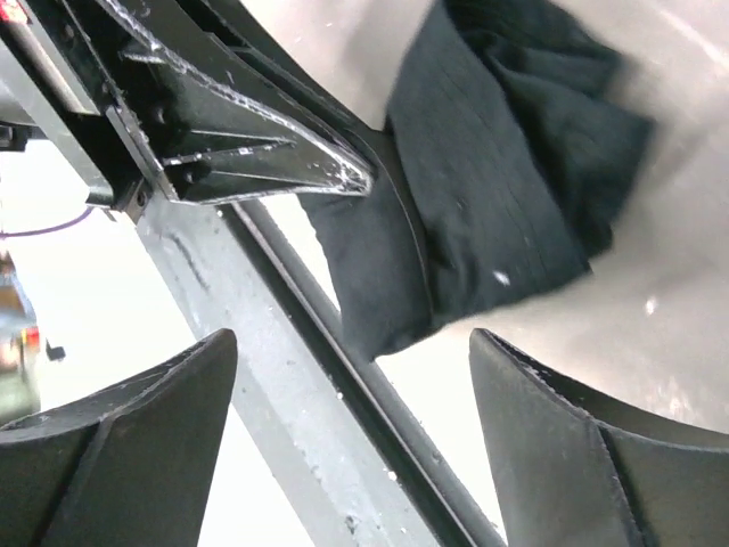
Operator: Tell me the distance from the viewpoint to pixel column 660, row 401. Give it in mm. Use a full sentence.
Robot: Relative to the camera, pixel column 660, row 401 sits at a depth of 150 millimeters.
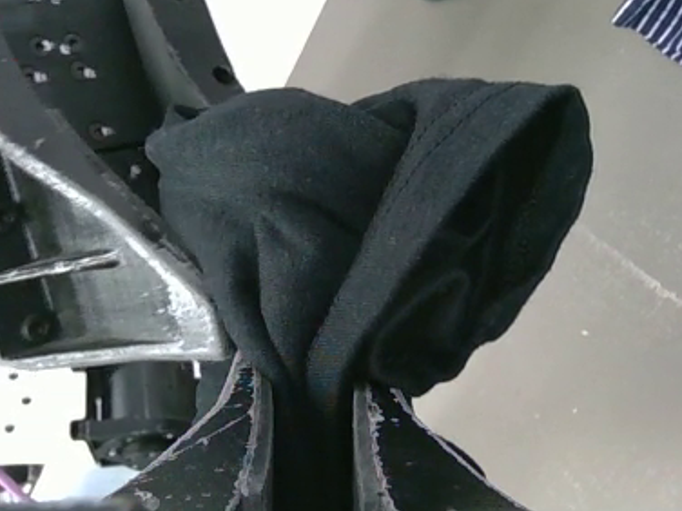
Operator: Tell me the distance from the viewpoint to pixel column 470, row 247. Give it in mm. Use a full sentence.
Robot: Relative to the camera, pixel column 470, row 247 sits at a depth of 123 millimeters.
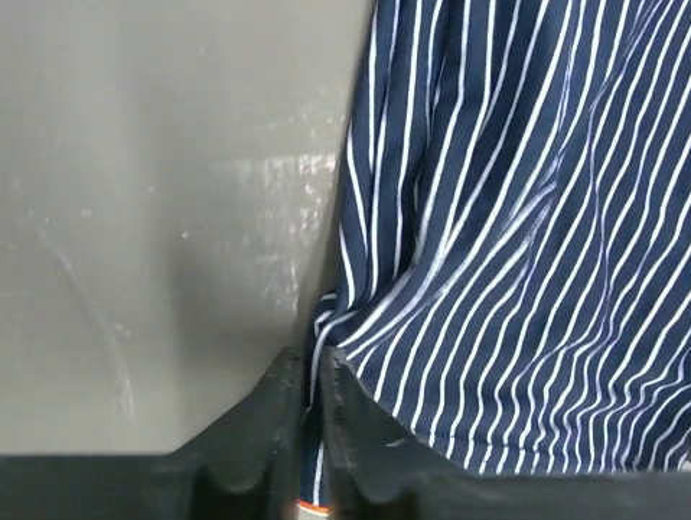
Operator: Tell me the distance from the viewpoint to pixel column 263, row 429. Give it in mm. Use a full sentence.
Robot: Relative to the camera, pixel column 263, row 429 sits at a depth of 89 millimeters.
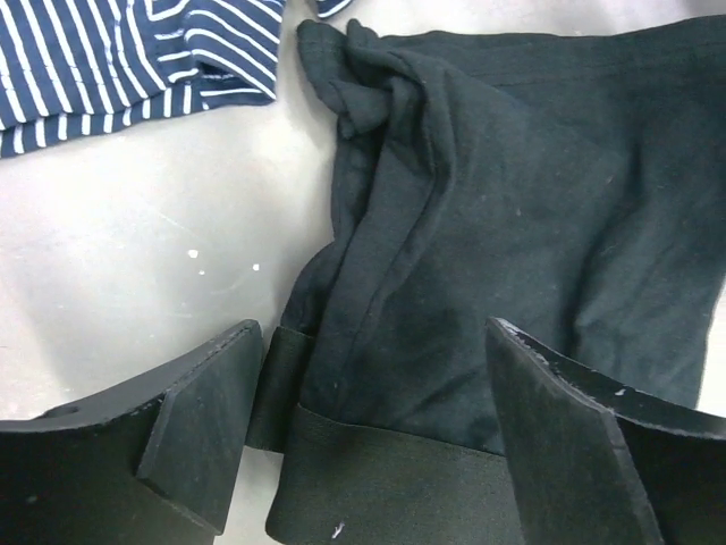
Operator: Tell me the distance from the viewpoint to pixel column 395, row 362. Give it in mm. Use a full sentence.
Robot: Relative to the camera, pixel column 395, row 362 sits at a depth of 153 millimeters.
